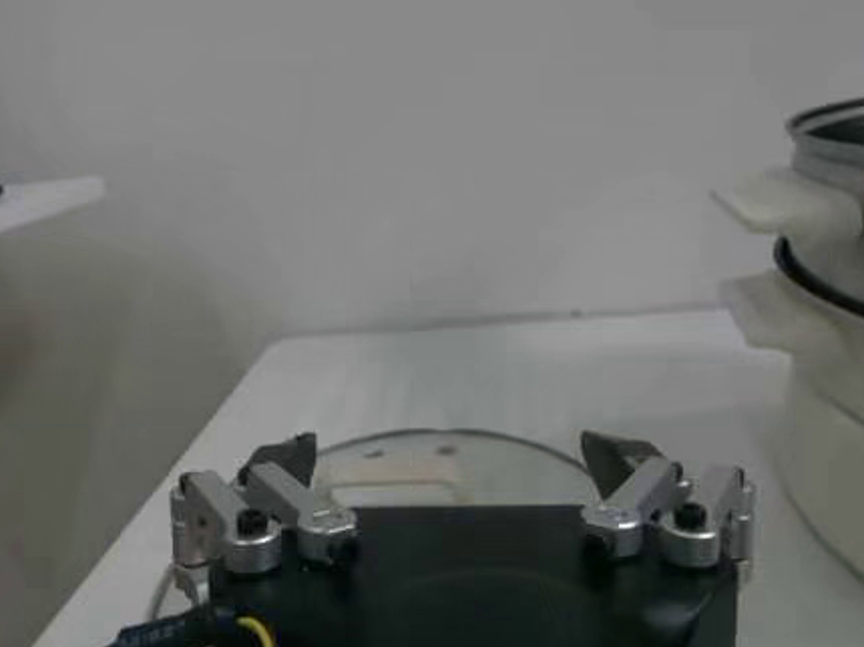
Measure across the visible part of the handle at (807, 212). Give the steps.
True size ~ 6.6 cm
Opposite edges: (732, 188), (860, 230)
Size in pixels = sqrt((860 - 732)**2 + (230 - 188)**2) = 135 px
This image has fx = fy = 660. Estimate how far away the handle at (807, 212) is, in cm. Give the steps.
Distance from the camera = focal length * true size / size in pixels = 660 * 6.6 / 135 = 32.3 cm
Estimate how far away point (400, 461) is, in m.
0.366
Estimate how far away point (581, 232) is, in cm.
67.6
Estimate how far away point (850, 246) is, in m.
0.288
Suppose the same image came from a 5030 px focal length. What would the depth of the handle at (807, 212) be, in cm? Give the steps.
Distance from the camera = focal length * true size / size in pixels = 5030 * 6.6 / 135 = 245.9 cm
